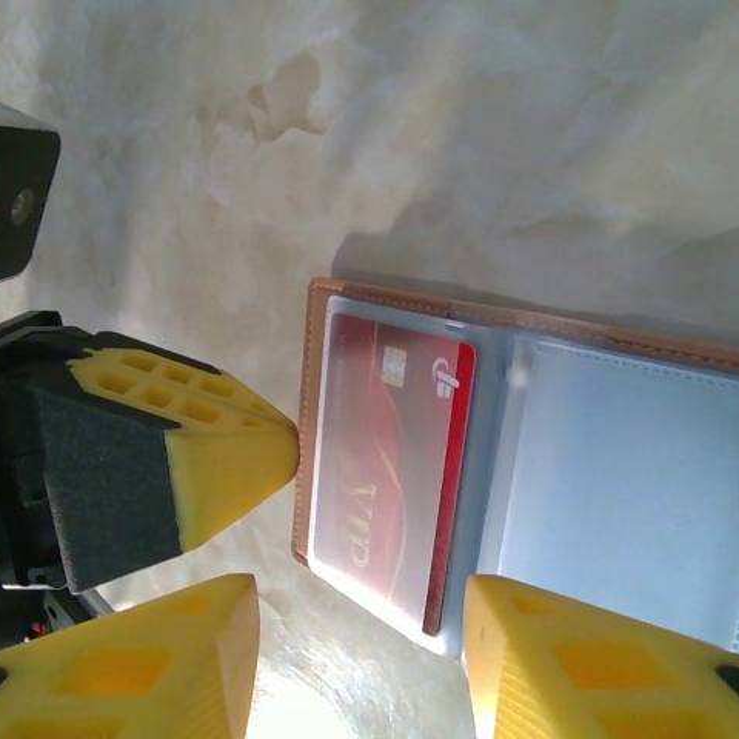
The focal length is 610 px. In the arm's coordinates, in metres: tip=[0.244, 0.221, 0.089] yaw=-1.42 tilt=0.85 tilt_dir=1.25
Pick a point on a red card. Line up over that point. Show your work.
Red card: pixel (394, 464)
Where the gripper would land: (573, 503)
Error right in the picture ≈ -0.053 m
Error up in the picture ≈ 0.001 m
Picture right, in the arm's axes = (cos(yaw), sin(yaw)) = (cos(-1.42), sin(-1.42)) = (0.150, -0.989)
Picture up, in the arm's axes = (-sin(yaw), cos(yaw)) = (0.989, 0.150)
Move = error right * picture right + error up * picture up = -0.053 * (0.150, -0.989) + 0.001 * (0.989, 0.150) = (-0.007, 0.053) m
Goal = tip + move = (0.244, 0.221) + (-0.007, 0.053) = (0.237, 0.274) m
Length of the move = sqrt((-0.007)^2 + 0.053^2) = 0.053 m
Lined up before the move (within 0.02 m)? 0.053 >= 0.02, so no
